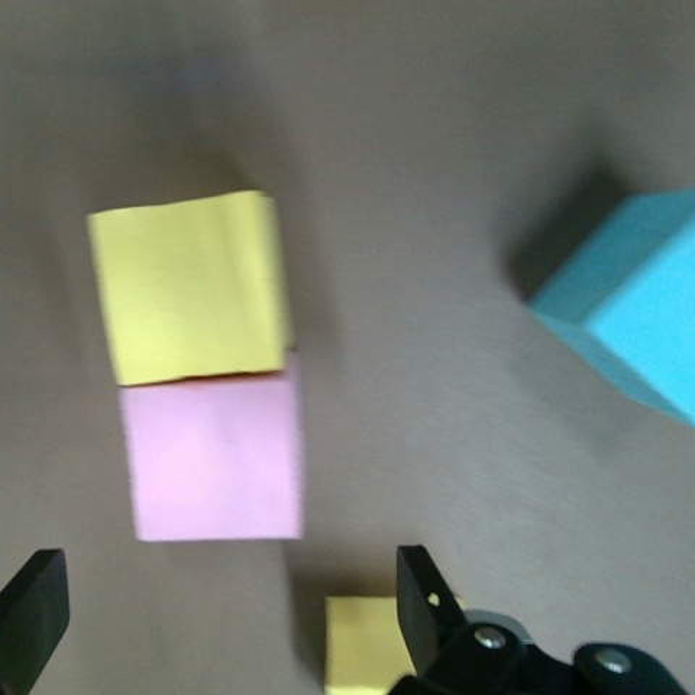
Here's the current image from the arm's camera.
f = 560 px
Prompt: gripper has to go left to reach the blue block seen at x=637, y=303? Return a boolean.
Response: False

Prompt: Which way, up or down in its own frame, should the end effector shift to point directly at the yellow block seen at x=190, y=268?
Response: Up.

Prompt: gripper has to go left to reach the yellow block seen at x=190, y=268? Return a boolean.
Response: True

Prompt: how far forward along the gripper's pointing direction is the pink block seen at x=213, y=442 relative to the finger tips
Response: Approximately 39mm.

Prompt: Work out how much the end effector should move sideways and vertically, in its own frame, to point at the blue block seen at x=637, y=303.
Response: 130mm right and 72mm up.

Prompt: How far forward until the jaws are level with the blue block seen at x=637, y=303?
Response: Approximately 23mm.

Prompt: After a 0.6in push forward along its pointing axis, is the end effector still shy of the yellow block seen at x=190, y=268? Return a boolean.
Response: True

